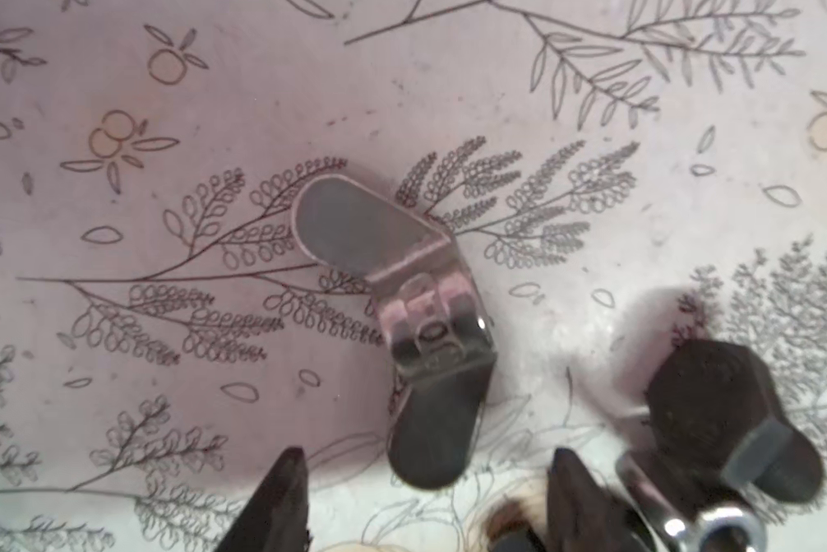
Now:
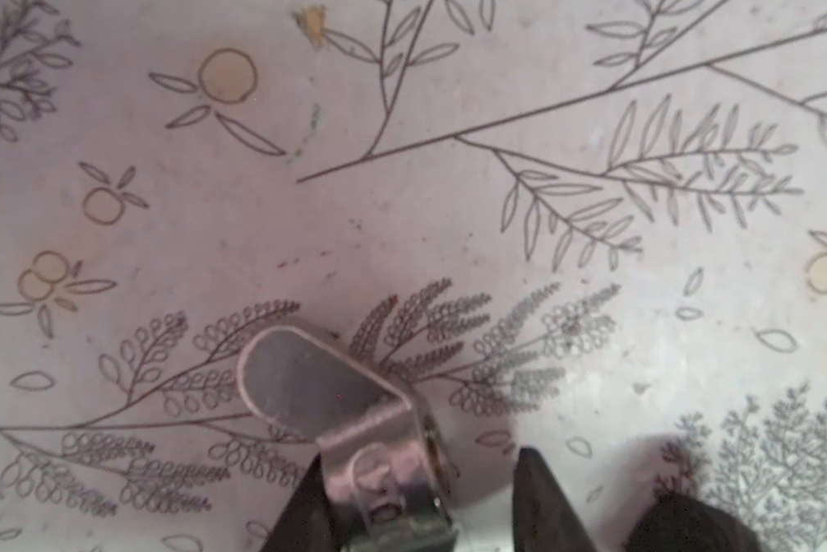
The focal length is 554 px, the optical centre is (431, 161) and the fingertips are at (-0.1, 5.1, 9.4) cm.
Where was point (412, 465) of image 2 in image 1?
[456, 292]
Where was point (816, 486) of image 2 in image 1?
[819, 336]
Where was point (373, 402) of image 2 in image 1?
[418, 240]
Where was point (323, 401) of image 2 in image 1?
[372, 239]
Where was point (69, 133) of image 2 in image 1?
out of view
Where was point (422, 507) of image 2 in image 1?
[466, 330]
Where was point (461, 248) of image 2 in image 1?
[494, 107]
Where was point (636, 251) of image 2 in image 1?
[654, 110]
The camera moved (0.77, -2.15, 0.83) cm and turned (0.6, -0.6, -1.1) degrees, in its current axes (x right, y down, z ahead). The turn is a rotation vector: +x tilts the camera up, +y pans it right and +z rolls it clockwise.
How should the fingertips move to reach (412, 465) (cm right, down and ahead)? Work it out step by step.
Match in image 1: (456, 292)
Lens distortion: small
Without the rotation = (456, 292) rotated by (-0.6, 0.6, 1.1) degrees = (459, 299)
Disparity in y = 299 - 465 = -166 px
Pixels from centre = 299 - 161 = 138 px
Depth = (focal length * move down - pixels from centre * move ahead) / disparity = (554 * (-2.15) - 138 * 0.83) / (-166) = (-1191.1 - 114.54) / (-166) = -1305.64 / (-166) = 7.9 cm
Right of the camera ≈ -0.3 cm
Down from the camera ≈ 4.0 cm
Offset = (right, down, depth) - fingertips = (-0.3, 4.0, 7.9) - (-0.1, 5.1, 9.4) = (-0.2, -1.1, -1.5) cm
Would the fingertips close on that exact spot? maybe
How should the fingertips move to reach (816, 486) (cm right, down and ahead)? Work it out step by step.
Match in image 1: (819, 336)
Lens distortion: small
Without the rotation = (819, 336) rotated by (-0.6, 0.6, 1.1) degrees = (826, 351)
Disparity in y = 351 - 486 = -135 px
Pixels from centre = 351 - 161 = 190 px
Depth = (focal length * move down - pixels from centre * move ahead) / disparity = (554 * (-2.15) - 190 * 0.83) / (-135) = (-1191.1 - 157.7) / (-135) = -1348.8 / (-135) = 10.0 cm
Right of the camera ≈ 7.0 cm
Down from the camera ≈ 5.5 cm
Offset = (right, down, depth) - fingertips = (7.0, 5.5, 10.0) - (-0.1, 5.1, 9.4) = (7.1, 0.4, 0.6) cm
Would the fingertips close on that exact spot? no
